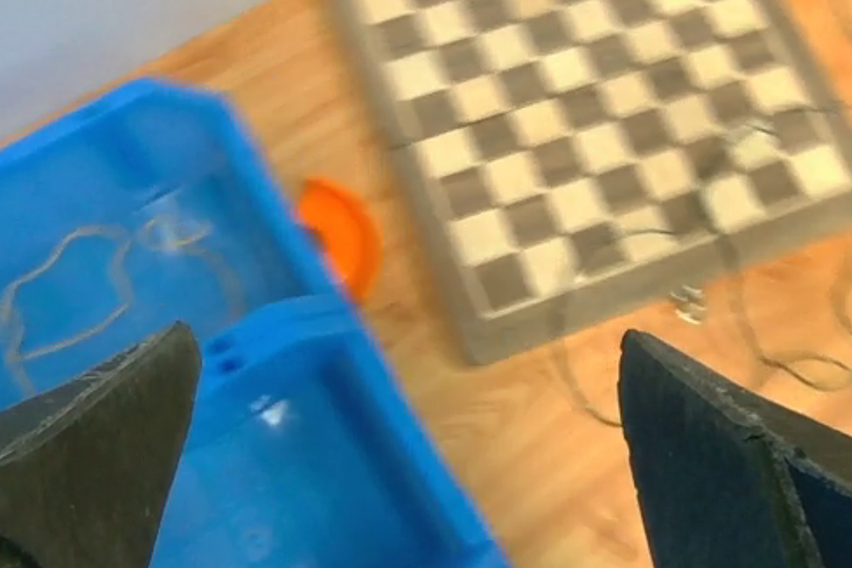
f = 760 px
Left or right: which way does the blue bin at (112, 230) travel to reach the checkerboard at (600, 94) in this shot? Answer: right
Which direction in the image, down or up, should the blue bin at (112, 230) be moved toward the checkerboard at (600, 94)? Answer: up
